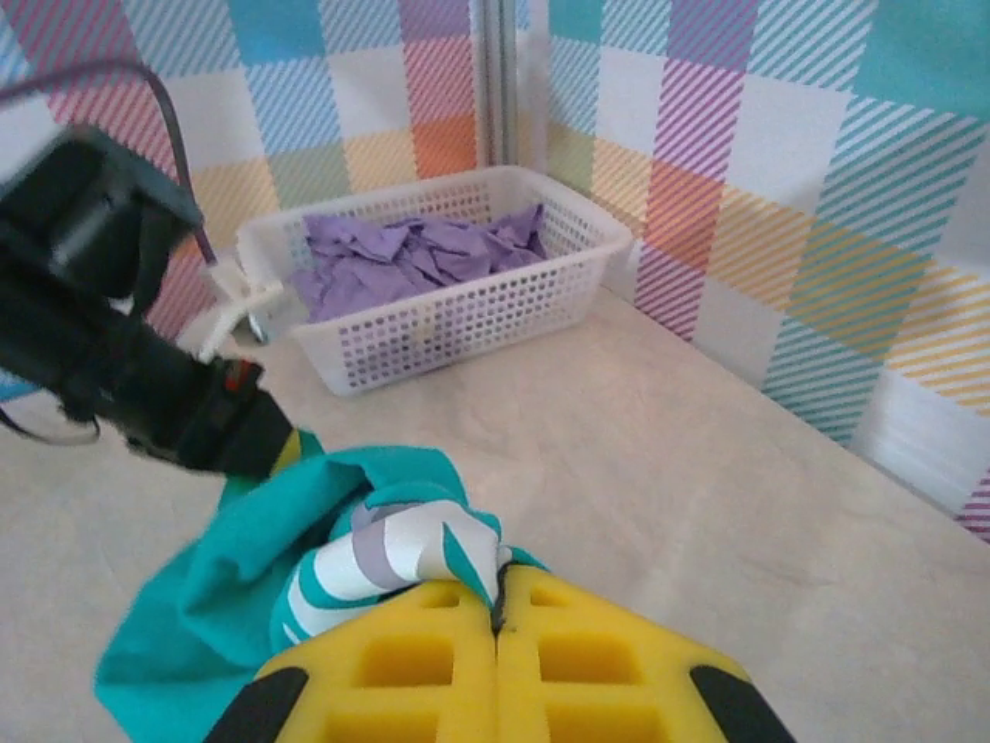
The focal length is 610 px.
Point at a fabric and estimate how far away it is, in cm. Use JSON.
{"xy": [368, 267], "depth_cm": 64.0}
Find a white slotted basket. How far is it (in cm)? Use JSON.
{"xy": [387, 344], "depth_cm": 52.9}
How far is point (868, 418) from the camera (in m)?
0.475
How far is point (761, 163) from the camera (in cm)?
48.2
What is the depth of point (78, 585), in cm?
41.9
